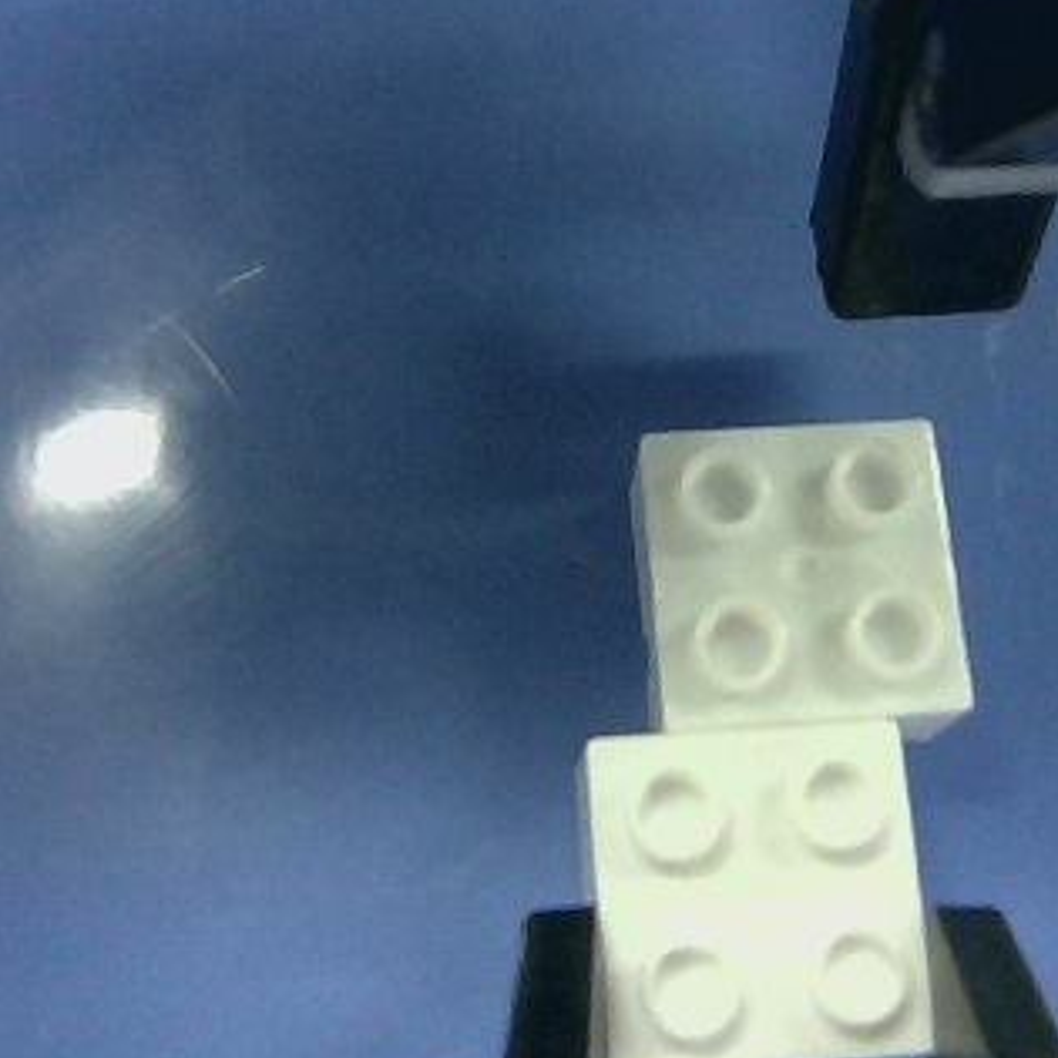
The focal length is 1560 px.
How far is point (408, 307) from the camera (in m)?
0.191
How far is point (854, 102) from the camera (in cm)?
14.1
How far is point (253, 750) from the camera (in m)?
0.173
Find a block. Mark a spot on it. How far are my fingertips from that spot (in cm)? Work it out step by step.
Where the fingertips would meet: at (763, 1006), depth ≈ 16.0 cm
Block: at (794, 559), depth ≈ 16.2 cm
Ahead = object depth − fingertip depth = 16.2 − 16.0 = 0.2 cm
Right of the fingertips ≈ 0.3 cm
Down from the fingertips ≈ -4.6 cm
Total distance = √(ahead² + right² + down²) = √(0.2² + 0.3² + (-4.6)²) = 4.6 cm
